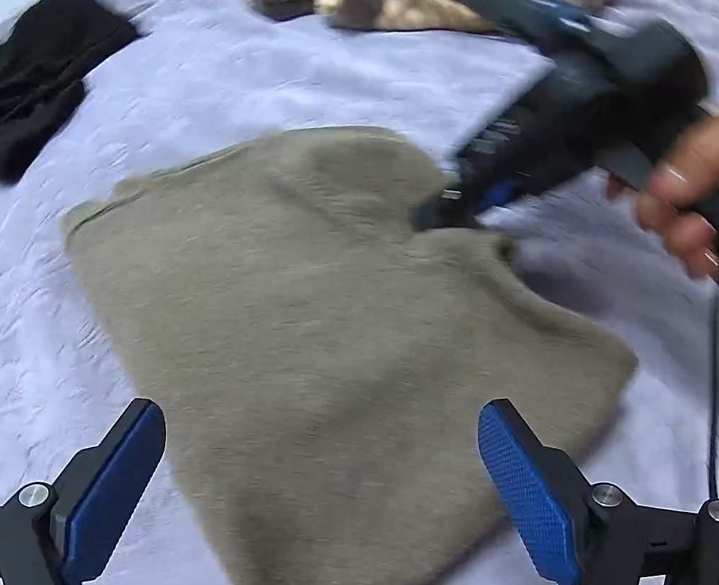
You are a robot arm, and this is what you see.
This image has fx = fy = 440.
Q: Which one's nearer, point column 368, row 493 or point column 554, row 353?
A: Point column 368, row 493.
Q: Which one's nearer, point column 197, row 231 or point column 89, row 147?
A: Point column 197, row 231.
Q: Which one's nearer, point column 121, row 194 or point column 592, row 399?
A: Point column 592, row 399.
Q: Give the depth of point column 199, row 194 relative to the camera. A rough figure will do.
A: 26 cm.
Q: Can you estimate how far point column 199, row 194 is from point column 89, row 147? A rough figure will do.
A: 18 cm.
Q: Find the distance between point column 197, row 231 and point column 368, row 493. A rough figure will do.
A: 17 cm.
